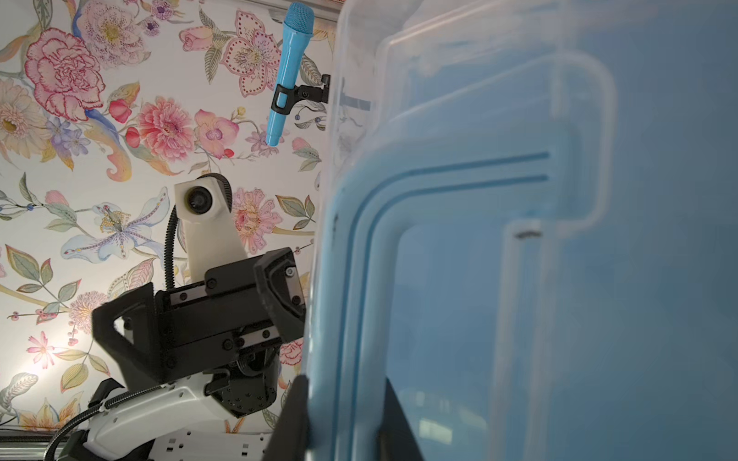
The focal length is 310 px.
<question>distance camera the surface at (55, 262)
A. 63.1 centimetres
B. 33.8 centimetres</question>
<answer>A</answer>
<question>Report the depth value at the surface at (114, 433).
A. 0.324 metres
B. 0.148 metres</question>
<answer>A</answer>
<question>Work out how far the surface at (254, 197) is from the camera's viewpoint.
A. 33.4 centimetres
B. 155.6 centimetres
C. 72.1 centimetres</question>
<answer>C</answer>
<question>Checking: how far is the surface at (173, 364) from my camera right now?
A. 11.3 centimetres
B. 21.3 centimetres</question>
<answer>B</answer>
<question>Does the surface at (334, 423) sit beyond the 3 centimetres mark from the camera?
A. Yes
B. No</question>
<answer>A</answer>
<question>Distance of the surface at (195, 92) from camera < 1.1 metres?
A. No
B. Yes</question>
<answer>B</answer>
